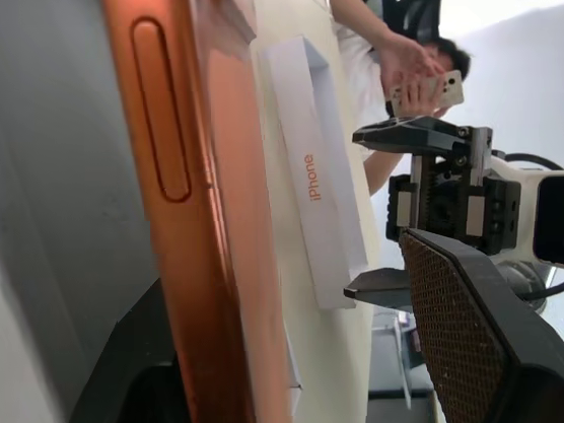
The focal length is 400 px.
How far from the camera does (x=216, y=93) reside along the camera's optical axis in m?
0.062

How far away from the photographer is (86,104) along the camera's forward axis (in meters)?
0.103

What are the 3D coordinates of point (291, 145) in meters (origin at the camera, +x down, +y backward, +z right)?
(-0.048, -0.291, 0.007)

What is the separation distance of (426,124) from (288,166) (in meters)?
0.129

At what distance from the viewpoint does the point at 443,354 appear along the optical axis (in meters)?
0.075

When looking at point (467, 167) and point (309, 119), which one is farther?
point (309, 119)

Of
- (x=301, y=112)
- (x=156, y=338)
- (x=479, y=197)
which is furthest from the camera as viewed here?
(x=301, y=112)

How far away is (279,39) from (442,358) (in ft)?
0.995

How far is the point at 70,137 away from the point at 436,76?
92.5 centimetres

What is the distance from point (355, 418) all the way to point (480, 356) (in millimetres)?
334

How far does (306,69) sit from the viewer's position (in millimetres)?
285

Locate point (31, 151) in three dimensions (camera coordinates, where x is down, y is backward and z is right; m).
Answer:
(-0.013, -0.085, -0.054)

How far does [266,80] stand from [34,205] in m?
0.211

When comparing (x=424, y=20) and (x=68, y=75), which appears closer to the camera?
(x=68, y=75)

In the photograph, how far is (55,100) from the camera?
0.309ft

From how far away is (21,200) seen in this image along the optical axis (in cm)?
8.0

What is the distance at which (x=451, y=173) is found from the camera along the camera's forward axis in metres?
0.216

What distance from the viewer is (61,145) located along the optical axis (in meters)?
0.093

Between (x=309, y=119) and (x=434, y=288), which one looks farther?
(x=309, y=119)

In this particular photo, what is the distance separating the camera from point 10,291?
7.3 cm

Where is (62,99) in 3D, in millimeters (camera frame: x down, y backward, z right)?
(-27, -97, -54)

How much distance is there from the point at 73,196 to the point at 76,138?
0.050 ft

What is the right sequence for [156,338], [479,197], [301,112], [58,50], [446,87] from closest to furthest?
1. [156,338]
2. [58,50]
3. [479,197]
4. [301,112]
5. [446,87]
